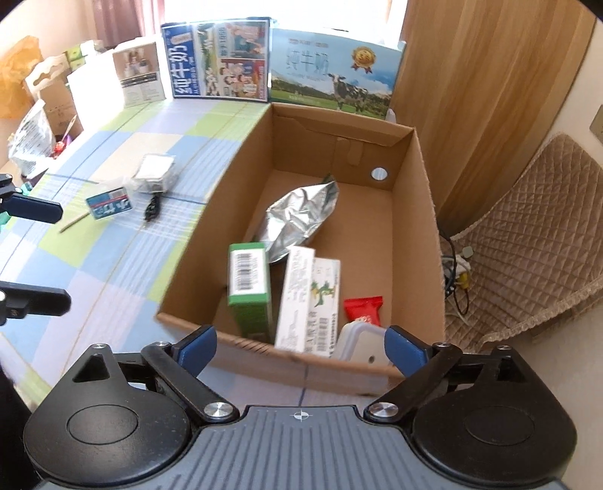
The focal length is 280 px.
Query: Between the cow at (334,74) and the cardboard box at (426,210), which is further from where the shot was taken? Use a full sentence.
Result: In terms of distance to the camera, between the cardboard box at (426,210) and the cow at (334,74) the larger belongs to the cow.
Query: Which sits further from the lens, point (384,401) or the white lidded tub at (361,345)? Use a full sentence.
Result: From the camera's viewpoint, the farther of the white lidded tub at (361,345) and point (384,401) is the white lidded tub at (361,345).
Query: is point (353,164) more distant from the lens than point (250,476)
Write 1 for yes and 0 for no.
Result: 1
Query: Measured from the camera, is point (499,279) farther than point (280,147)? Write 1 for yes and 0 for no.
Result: 1
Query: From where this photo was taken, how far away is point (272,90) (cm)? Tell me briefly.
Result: Point (272,90) lies at roughly 55.3 cm from the camera.
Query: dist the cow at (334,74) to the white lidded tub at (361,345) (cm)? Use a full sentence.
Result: The vector from the cow at (334,74) to the white lidded tub at (361,345) has a length of 50.8 cm.
